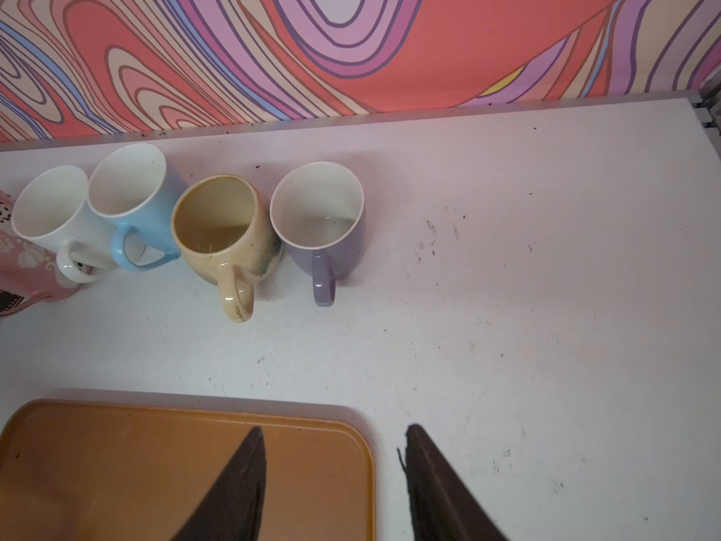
Operator: Let me know the depth of the surface at column 648, row 49. In mm, please.
Robot: 380 millimetres
Operator: Let me know the depth of the surface at column 439, row 428. In mm, please.
Robot: 276 millimetres
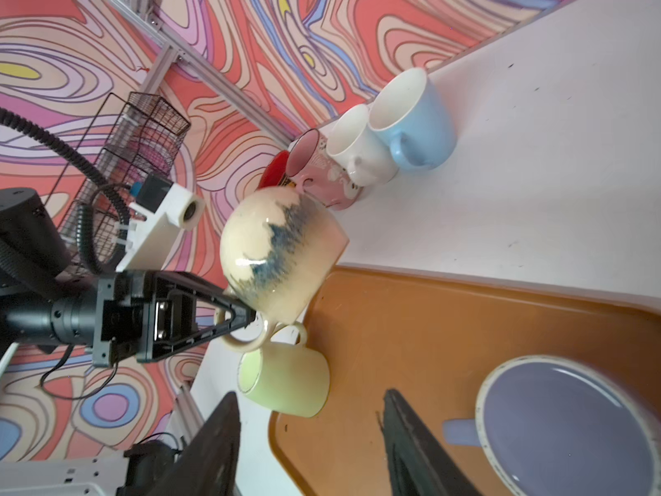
Operator: Let me know the depth of the surface at column 343, row 104. In mm, please.
Robot: 689 millimetres
Operator: Let me know the depth of the surface at column 29, row 72. In mm, please.
Robot: 507 millimetres
